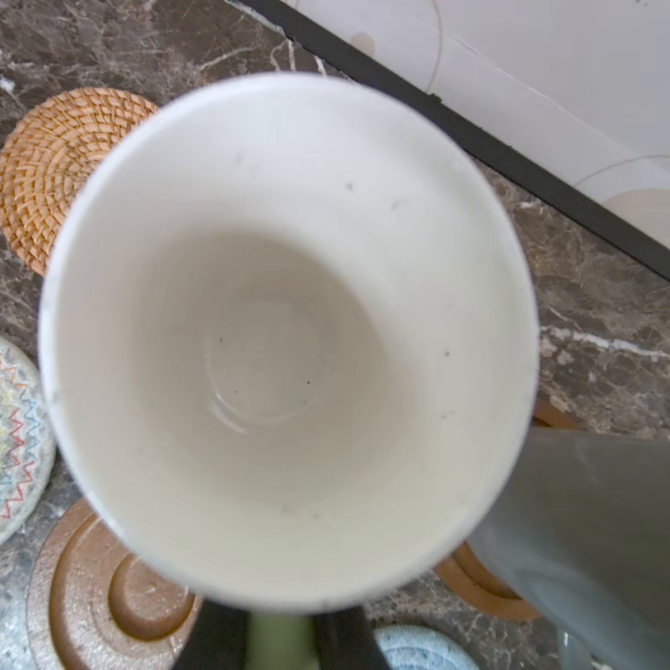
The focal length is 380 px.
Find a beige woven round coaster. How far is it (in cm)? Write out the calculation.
Location: (56, 145)
Opposite edges: (4, 235), (106, 88)
Size in pixels = √((106 − 4)² + (235 − 88)²) = 179 px
True size ≈ 9.3 cm
Distance = focal length × true size / size in pixels = 380 × 9.3 / 179 = 19.7 cm
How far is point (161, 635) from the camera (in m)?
0.18
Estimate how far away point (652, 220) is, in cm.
25.6
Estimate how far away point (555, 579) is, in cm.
13.6
